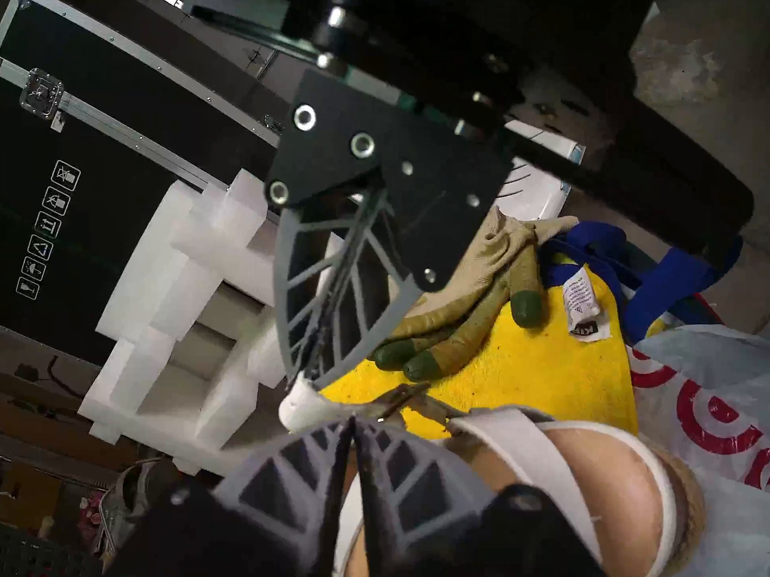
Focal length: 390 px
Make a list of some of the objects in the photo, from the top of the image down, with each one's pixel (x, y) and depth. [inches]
1. blue strap: [641, 297], 8.0 in
2. beige green work glove: [444, 329], 11.2 in

